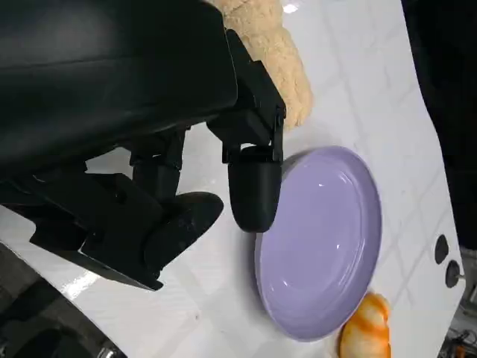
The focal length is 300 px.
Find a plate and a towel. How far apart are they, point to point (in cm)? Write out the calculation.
Plate: at (320, 247), depth ~ 33.0 cm
Towel: at (272, 52), depth ~ 19.7 cm
Offset in the image plane ~ 17.5 cm
Depth offset = 33.0 - 19.7 = 13.3 cm
Total distance = sqrt(offset in the image plane**2 + depth offset**2) = sqrt(17.5**2 + 13.3**2) = 22.0 cm
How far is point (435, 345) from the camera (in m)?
0.578
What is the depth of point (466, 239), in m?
0.892
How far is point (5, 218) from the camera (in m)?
0.162
